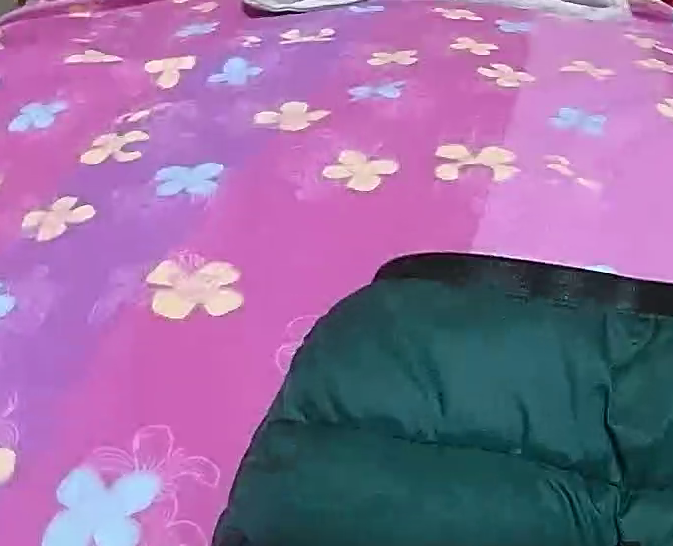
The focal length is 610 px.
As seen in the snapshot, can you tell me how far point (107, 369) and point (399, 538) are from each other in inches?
5.73

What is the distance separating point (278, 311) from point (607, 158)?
8.19 inches

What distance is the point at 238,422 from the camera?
192mm

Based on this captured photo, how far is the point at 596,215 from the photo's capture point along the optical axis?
0.898 ft

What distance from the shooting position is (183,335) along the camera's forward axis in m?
0.224

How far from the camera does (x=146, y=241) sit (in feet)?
0.895

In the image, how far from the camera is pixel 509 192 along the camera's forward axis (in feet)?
0.943

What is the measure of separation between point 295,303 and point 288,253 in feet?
0.102

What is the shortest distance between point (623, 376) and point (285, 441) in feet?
0.247

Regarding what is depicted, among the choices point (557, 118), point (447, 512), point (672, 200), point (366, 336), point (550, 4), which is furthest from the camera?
point (550, 4)

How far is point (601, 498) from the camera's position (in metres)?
0.110

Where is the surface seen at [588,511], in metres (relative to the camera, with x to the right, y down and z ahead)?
(0.050, 0.047, 0.108)

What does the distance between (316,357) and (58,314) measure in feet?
0.502

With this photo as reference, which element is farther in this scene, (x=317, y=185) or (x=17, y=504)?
(x=317, y=185)

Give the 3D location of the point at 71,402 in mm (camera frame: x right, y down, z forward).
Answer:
(-97, 42, 203)

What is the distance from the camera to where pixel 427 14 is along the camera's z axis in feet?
1.703

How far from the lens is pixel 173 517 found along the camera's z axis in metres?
0.166

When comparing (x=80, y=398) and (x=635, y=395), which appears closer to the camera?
(x=635, y=395)

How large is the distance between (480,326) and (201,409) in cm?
10.6

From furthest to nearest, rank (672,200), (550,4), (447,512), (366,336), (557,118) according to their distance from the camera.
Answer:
(550,4)
(557,118)
(672,200)
(366,336)
(447,512)

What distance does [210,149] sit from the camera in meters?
0.335

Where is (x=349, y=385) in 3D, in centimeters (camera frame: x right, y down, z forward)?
(0.3, 2.4, 13.1)
